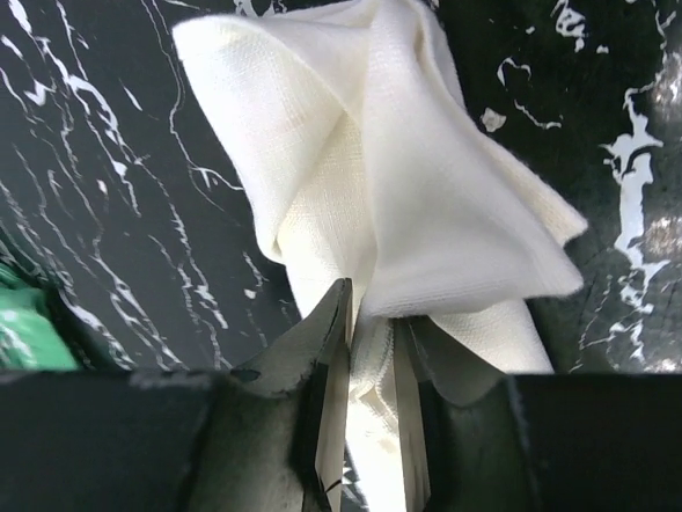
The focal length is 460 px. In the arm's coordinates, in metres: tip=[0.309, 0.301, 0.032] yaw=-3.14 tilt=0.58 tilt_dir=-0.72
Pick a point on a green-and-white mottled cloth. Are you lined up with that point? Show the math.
Green-and-white mottled cloth: at (31, 344)
Spot straight below the gripper: (396, 266)
Gap right in the picture ≈ -0.268 m
Gap up in the picture ≈ -0.125 m
Picture right, in the arm's axes = (cos(yaw), sin(yaw)) = (cos(-3.14), sin(-3.14)) = (-1.000, -0.002)
Picture up, in the arm's axes = (-sin(yaw), cos(yaw)) = (0.002, -1.000)
Move = gap right × picture right + gap up × picture up = -0.268 × (-1.000, -0.002) + (-0.125) × (0.002, -1.000) = (0.268, 0.126) m
New position = tip + move = (0.309, 0.301) + (0.268, 0.126) = (0.577, 0.427) m
Length of the move = √(0.268² + 0.126²) = 0.296 m
Lined up (within 0.02 m)? 0.296 ≥ 0.02, so no
